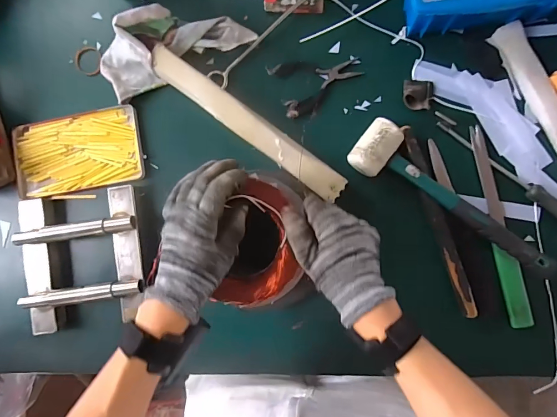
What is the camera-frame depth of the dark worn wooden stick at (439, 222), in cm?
48.9
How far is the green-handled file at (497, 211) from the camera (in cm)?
48.6
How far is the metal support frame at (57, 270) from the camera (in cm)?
52.5
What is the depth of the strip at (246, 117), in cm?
51.1
